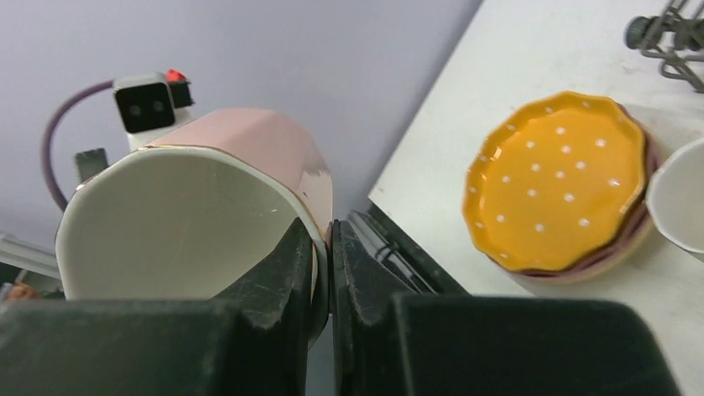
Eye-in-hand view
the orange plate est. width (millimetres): 189
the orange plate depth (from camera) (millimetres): 429
